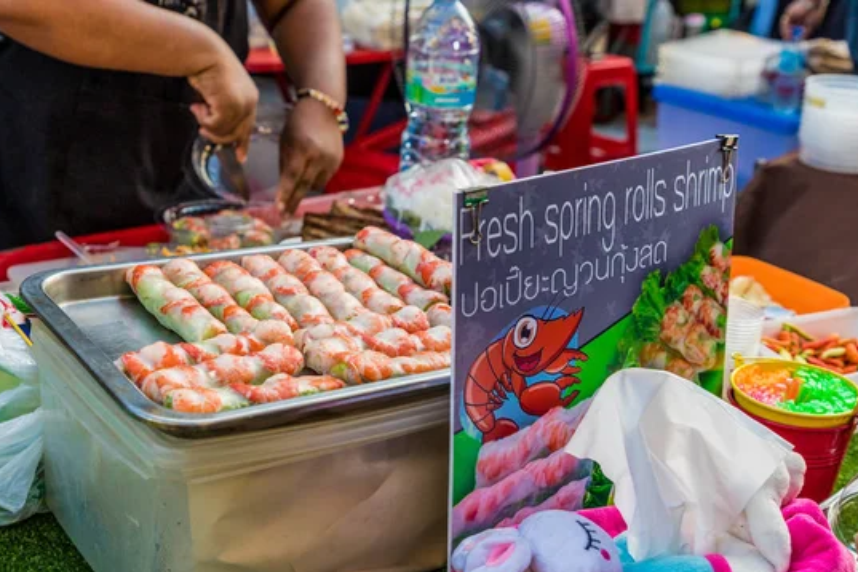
Farther one, the fresh spring roll at pixel (x=248, y=393) or the plastic container at pixel (x=724, y=120)?
A) the plastic container
B) the fresh spring roll
A
Am I right that the white tissue at pixel (x=675, y=460) is closer to the camera than the surface at (x=520, y=144), or not?
A) No
B) Yes
B
What depth does the camera see the metal tray at pixel (x=130, y=328) at?
A) 435 mm
B) 1318 mm
C) 757 mm
B
